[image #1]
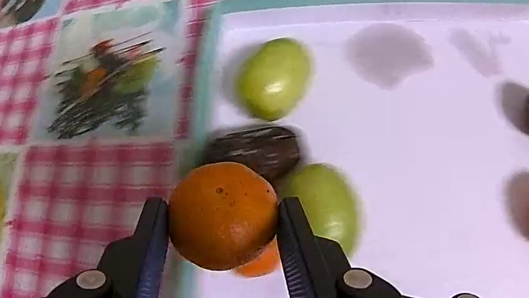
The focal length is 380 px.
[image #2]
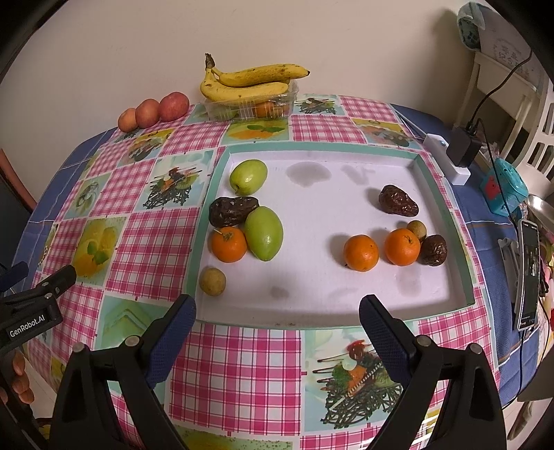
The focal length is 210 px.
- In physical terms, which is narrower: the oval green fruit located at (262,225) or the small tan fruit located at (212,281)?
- the small tan fruit
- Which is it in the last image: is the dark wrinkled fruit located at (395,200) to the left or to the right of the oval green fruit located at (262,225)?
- right
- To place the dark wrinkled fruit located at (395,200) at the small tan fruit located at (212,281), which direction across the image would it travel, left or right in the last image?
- left
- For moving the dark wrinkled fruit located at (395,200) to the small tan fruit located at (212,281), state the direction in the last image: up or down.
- down
